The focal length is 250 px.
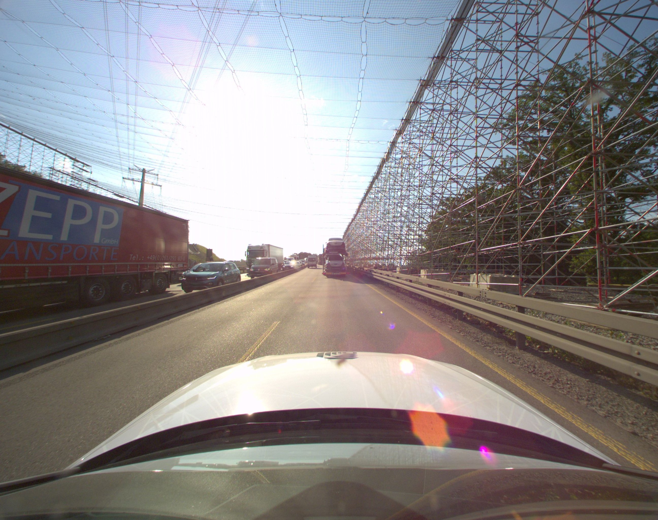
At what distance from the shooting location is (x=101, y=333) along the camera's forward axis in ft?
16.4

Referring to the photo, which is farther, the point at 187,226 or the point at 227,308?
the point at 187,226

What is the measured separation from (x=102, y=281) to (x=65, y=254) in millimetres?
1568

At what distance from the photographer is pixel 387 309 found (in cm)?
756

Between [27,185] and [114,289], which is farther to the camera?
[114,289]

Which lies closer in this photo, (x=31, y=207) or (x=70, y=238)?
(x=31, y=207)

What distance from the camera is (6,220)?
6.33m

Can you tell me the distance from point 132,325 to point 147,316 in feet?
1.99

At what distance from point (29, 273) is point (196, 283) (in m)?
5.55

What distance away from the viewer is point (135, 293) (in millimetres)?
10603

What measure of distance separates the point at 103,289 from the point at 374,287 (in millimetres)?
11825

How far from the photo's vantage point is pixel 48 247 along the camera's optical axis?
726 centimetres

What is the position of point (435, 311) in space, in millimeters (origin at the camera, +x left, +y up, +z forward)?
(-2979, -1517, 7177)

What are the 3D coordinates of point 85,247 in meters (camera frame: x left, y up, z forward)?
(8.41, 0.35, 8.34)

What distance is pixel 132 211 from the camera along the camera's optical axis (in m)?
10.5

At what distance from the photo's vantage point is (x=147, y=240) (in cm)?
1127

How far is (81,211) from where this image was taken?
27.1ft

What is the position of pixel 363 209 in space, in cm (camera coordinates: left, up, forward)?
(-719, 1168, 5895)

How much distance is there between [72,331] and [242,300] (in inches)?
209

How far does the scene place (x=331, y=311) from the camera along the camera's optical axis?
292 inches

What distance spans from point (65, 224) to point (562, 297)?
19.1 metres

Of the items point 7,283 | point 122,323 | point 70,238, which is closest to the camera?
point 122,323

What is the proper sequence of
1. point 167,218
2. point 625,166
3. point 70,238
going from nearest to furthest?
point 625,166 < point 70,238 < point 167,218
